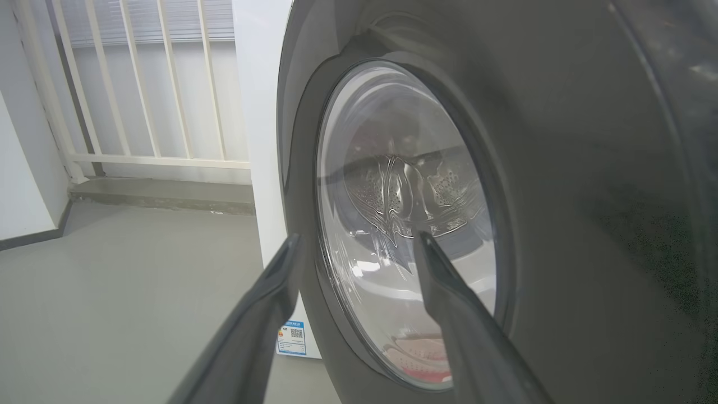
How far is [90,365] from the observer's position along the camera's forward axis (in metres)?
0.574

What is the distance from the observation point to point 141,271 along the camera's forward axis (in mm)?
871

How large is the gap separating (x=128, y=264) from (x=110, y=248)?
0.170m

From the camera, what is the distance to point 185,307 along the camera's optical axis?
0.744 m

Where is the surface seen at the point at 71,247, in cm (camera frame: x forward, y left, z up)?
(97.8, 109.4, -19.4)

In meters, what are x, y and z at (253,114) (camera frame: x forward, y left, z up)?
(0.401, 0.157, 0.123)

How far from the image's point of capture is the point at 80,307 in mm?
723

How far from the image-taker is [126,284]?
816mm

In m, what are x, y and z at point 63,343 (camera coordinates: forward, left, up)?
(0.615, 0.723, -0.359)

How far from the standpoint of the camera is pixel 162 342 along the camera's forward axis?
2.118ft

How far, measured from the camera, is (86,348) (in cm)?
61.3

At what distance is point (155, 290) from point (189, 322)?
19.5 cm

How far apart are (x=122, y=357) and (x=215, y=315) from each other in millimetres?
210

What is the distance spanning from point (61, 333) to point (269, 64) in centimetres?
86.9

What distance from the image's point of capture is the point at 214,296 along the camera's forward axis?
2.577ft

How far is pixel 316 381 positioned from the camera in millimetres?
576
